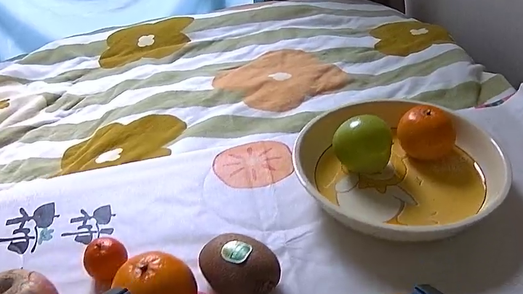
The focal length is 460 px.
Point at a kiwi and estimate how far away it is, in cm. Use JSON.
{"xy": [239, 267], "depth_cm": 31.3}
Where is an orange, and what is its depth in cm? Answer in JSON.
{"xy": [427, 132], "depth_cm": 41.4}
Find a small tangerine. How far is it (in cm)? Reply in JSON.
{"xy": [105, 258], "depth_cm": 34.2}
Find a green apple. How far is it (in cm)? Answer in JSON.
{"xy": [362, 143], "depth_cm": 40.3}
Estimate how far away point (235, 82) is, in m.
0.997
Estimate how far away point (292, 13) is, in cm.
126.4
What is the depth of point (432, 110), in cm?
42.7
